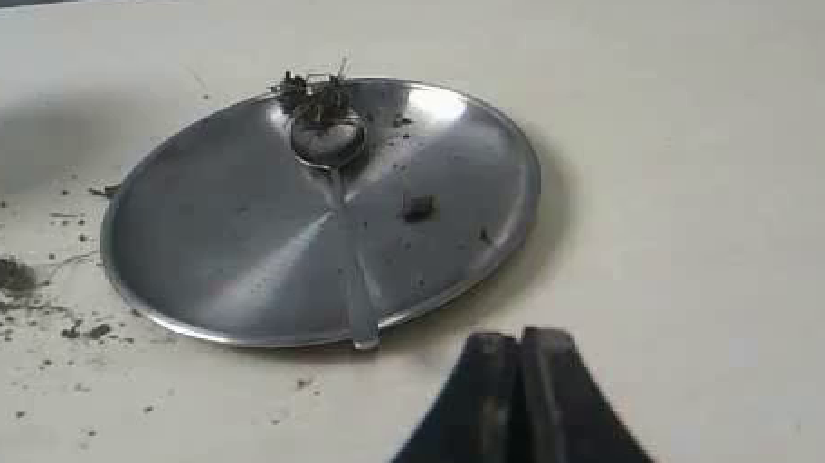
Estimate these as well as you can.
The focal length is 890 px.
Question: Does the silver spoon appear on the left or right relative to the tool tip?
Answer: Left

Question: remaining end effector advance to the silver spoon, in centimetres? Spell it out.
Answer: Thirty-three centimetres

